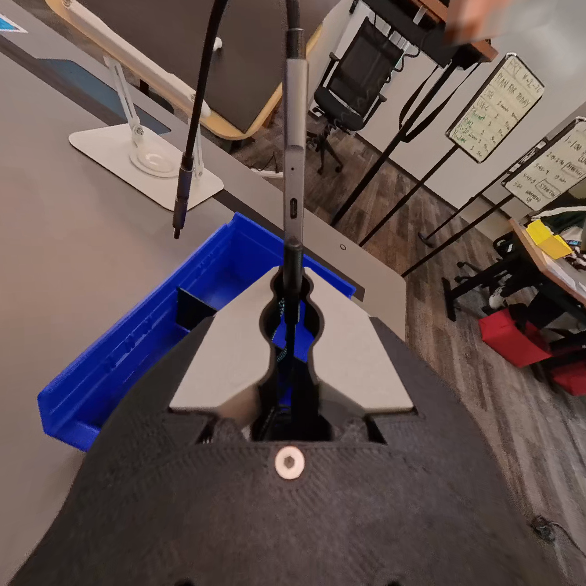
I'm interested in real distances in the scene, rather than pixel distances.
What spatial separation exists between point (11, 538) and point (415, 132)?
2.224 metres

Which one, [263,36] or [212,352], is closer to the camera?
[212,352]

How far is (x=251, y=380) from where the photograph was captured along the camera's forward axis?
0.230 ft

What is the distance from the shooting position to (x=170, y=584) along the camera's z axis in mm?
36

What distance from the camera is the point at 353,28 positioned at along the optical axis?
9.245ft

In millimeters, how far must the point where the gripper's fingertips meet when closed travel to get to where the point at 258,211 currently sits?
439

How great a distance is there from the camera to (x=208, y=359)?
0.250 feet

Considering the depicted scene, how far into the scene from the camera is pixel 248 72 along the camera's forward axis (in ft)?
1.125

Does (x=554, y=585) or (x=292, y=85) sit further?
(x=292, y=85)

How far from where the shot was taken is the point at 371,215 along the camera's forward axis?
8.454 feet

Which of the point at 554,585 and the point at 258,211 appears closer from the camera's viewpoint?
the point at 554,585

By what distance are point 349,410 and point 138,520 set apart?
48 millimetres

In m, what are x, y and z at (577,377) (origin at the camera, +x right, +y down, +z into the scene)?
(2.566, 0.761, 2.217)

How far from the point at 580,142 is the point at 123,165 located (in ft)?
5.693

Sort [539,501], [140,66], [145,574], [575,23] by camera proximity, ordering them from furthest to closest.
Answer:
[575,23] → [539,501] → [140,66] → [145,574]

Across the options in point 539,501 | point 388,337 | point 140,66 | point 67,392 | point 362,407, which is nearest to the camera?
point 362,407

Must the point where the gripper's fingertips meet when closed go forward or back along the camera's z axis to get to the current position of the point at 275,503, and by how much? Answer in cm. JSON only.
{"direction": "back", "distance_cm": 10.8}

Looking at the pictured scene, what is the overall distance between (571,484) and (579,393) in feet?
3.584

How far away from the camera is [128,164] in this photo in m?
0.444

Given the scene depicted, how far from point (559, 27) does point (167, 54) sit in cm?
459.5

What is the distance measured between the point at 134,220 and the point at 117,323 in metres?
0.257

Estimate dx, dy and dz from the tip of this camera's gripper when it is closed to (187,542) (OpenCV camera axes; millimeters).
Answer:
(-18, 55, -113)

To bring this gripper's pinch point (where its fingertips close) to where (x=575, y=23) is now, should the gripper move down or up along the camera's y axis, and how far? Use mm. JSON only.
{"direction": "up", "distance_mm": 2839}

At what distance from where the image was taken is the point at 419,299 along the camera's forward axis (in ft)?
6.780

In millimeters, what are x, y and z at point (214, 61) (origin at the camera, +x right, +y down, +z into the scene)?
(-108, -318, 338)

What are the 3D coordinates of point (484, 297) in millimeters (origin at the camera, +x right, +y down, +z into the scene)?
(2152, 46, 2758)

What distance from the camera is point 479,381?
5.922ft
